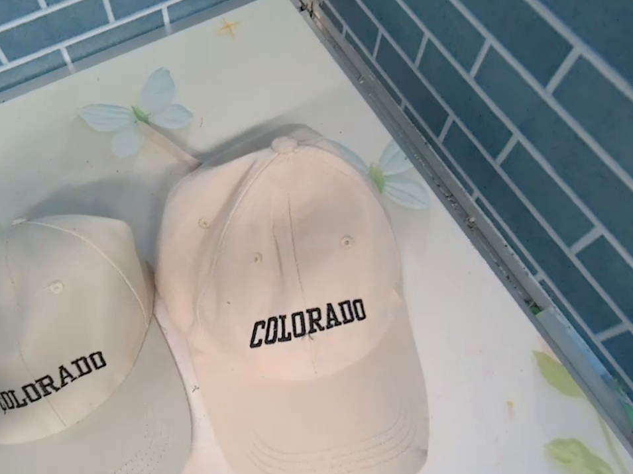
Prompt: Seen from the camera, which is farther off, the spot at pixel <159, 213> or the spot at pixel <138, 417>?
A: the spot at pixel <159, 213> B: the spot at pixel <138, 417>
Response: A

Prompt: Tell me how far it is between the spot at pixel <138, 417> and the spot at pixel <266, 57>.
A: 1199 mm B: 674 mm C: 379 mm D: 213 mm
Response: C

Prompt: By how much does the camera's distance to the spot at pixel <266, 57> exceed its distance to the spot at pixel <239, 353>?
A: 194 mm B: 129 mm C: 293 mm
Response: A

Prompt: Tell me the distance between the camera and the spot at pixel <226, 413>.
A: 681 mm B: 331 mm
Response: B

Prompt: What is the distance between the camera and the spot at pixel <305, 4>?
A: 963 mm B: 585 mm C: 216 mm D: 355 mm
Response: B

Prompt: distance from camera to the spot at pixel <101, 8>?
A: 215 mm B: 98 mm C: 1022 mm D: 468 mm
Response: D

